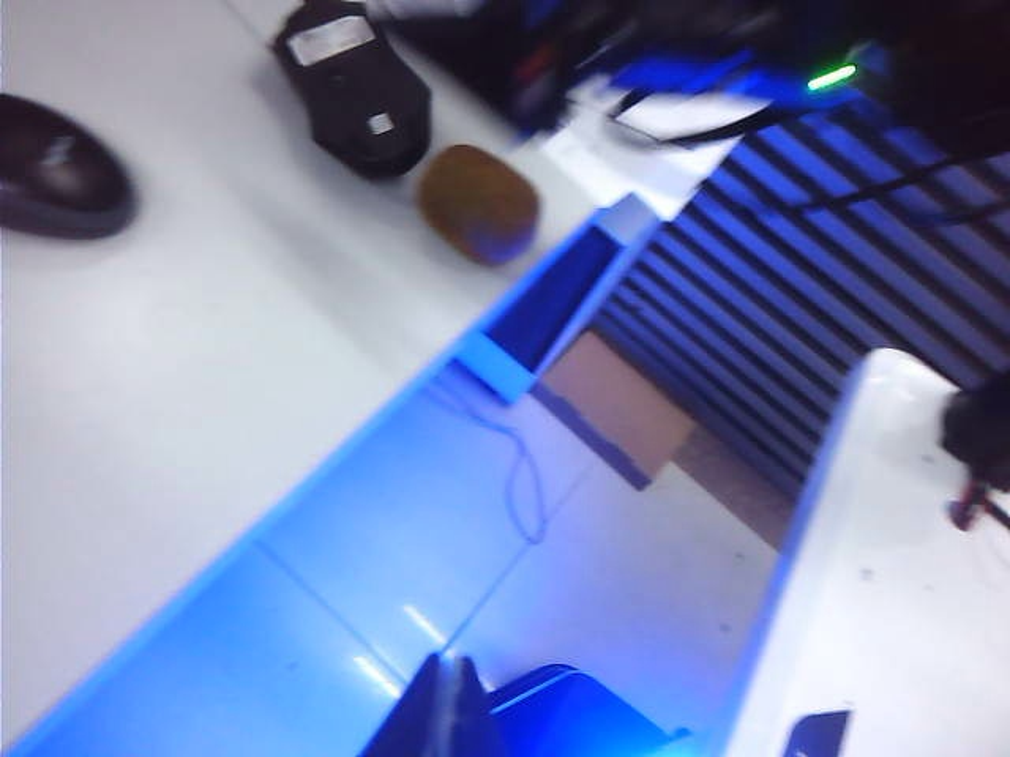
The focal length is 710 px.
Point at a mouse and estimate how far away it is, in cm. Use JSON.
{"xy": [65, 185], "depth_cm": 31.8}
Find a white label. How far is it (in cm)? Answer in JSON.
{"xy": [349, 32], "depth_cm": 40.2}
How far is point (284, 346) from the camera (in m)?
0.349
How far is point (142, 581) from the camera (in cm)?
28.1
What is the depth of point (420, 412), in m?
1.203
